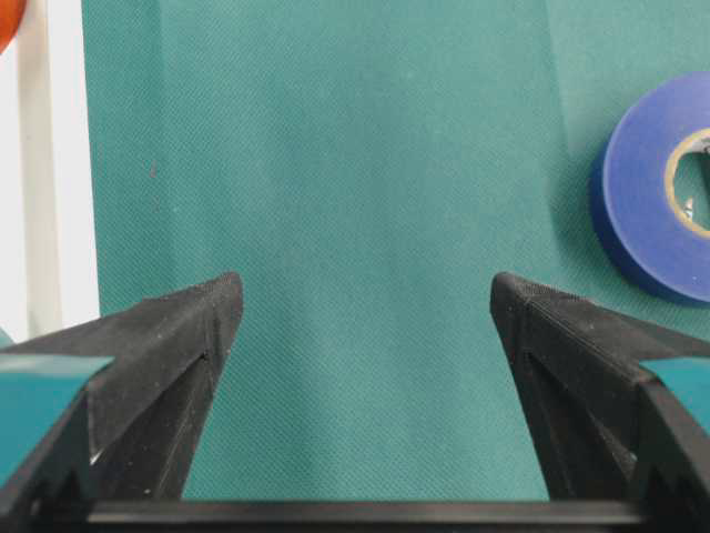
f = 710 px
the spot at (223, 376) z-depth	236 mm.
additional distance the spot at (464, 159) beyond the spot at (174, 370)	118 mm.
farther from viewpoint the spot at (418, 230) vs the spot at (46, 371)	The spot at (418, 230).
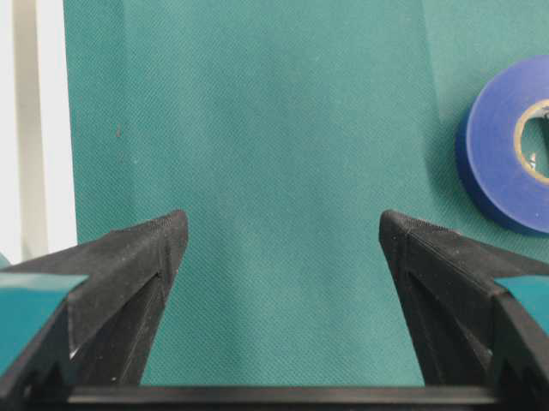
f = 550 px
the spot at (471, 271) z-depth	105 mm.
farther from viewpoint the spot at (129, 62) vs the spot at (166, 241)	The spot at (129, 62).
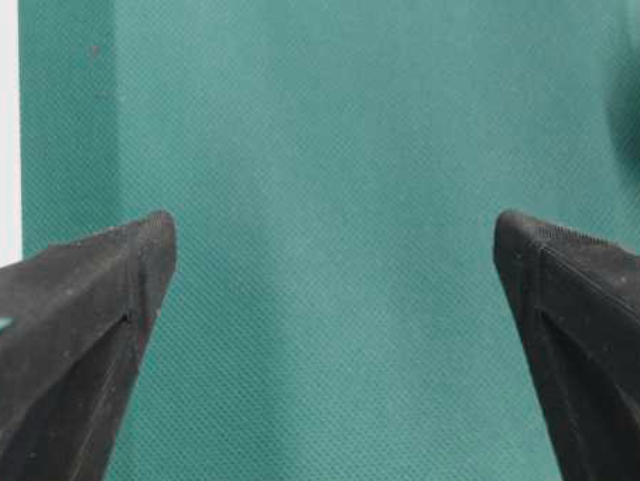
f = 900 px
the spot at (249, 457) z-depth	224 mm.
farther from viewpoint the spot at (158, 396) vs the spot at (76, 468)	The spot at (158, 396).
